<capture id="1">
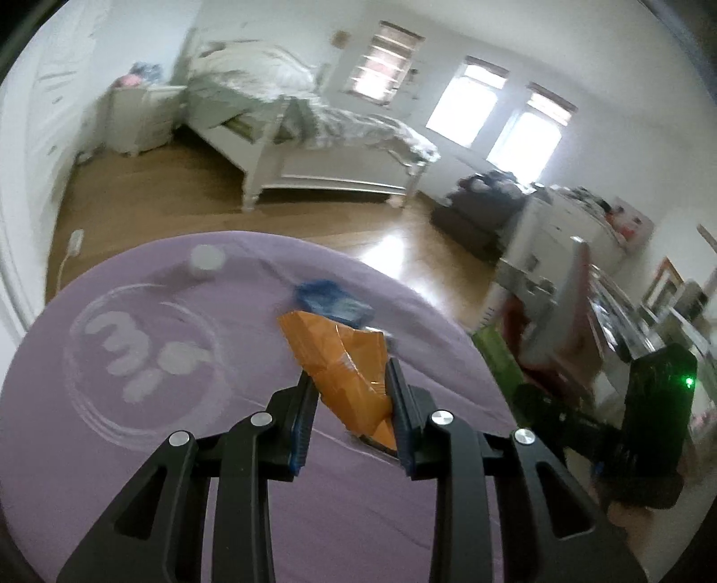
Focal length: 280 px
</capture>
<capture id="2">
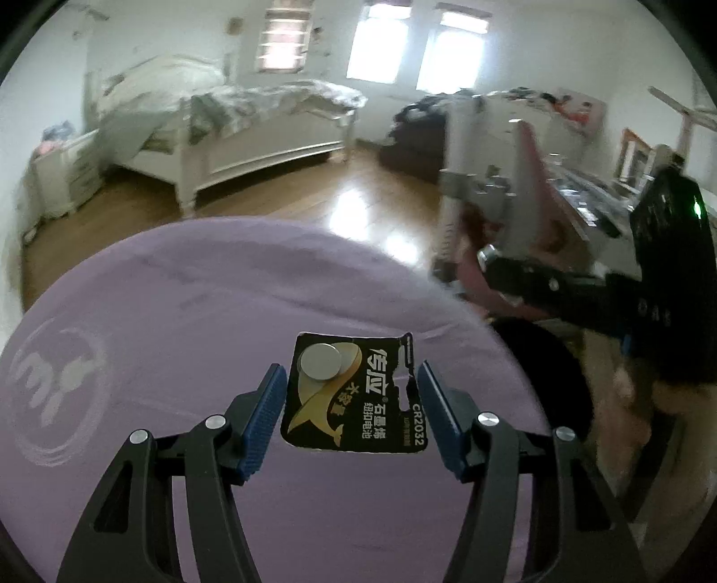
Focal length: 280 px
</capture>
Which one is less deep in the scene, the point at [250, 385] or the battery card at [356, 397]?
The battery card at [356, 397] is the nearer one.
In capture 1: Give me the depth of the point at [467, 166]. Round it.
Close to 302 cm.
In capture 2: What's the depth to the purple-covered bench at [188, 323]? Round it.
I'd estimate 21 cm.
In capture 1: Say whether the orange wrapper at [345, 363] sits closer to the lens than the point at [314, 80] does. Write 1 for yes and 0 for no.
1
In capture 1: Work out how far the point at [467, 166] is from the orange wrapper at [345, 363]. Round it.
Estimated: 370 cm.
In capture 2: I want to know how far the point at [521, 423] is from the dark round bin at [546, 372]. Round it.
~38 cm
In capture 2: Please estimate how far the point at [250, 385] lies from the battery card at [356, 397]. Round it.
Estimated: 10 cm.
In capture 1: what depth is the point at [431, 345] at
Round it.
The camera is 33 cm from the point at [431, 345].
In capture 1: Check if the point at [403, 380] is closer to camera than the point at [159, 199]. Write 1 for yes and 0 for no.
1
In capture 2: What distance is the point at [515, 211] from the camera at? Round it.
The depth is 53 cm.
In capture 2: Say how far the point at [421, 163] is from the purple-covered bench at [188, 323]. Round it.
Approximately 271 cm.
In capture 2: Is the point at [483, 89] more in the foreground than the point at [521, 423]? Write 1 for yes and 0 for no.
0
